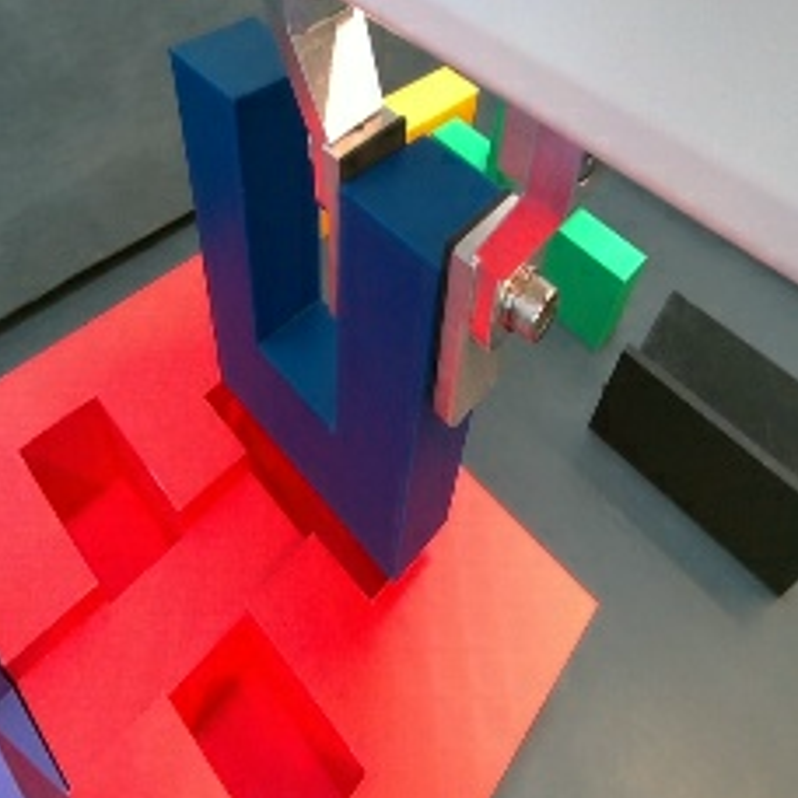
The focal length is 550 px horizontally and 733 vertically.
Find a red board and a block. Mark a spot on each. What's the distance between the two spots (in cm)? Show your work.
Red board: pixel (222, 705), depth ≈ 22.6 cm
Block: pixel (736, 442), depth ≈ 27.1 cm
Offset across the image ≈ 25.7 cm
Depth offset = 27.1 − 22.6 = 4.5 cm
Total distance = √(offset across the image² + depth offset²) = √(25.7² + 4.5²) = 26.1 cm
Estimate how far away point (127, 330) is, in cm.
25.7
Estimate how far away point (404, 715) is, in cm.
18.6
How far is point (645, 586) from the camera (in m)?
0.283
